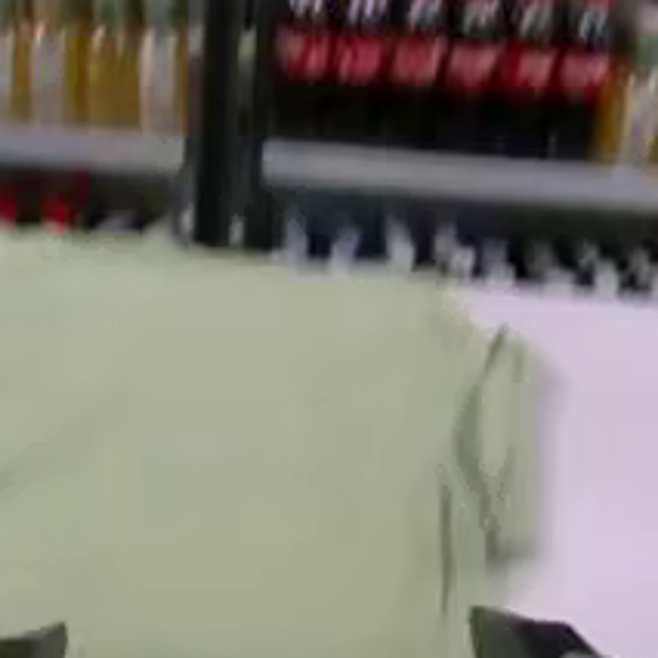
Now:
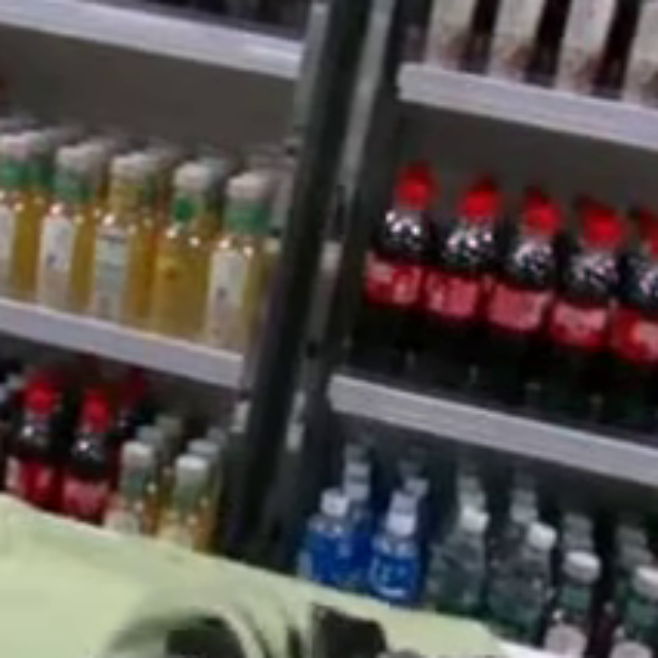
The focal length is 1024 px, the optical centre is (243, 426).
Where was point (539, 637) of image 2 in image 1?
hidden
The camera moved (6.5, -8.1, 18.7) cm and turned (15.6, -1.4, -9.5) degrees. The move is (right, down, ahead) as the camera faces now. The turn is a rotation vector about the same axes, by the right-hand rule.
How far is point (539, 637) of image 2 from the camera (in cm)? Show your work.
Same point in image 1: hidden, so can't triangulate
Estimated depth ≈ 120.1 cm
